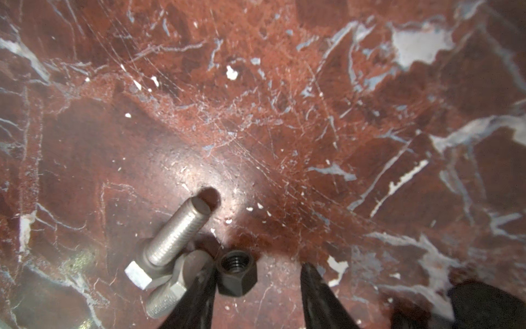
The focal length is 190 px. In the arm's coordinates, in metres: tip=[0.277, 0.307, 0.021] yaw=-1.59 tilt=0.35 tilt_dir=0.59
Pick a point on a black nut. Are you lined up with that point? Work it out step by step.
Black nut: pixel (236, 274)
Where the gripper would land: (258, 270)
Offset right in the image ≈ -0.008 m
Offset up in the image ≈ 0.004 m
Image right, in the arm's axes = (cos(yaw), sin(yaw)) = (cos(-1.59), sin(-1.59)) = (-0.019, -1.000)
Image up, in the arm's axes = (-sin(yaw), cos(yaw)) = (1.000, -0.019)
Move = offset right × image right + offset up × image up = -0.008 × (-0.019, -1.000) + 0.004 × (1.000, -0.019) = (0.004, 0.008) m
Goal = tip + move = (0.277, 0.307) + (0.004, 0.008) = (0.281, 0.315) m
Distance to move = √(0.004² + 0.008²) = 0.009 m
Lined up (within 0.02 m)? 0.009 < 0.02, so yes
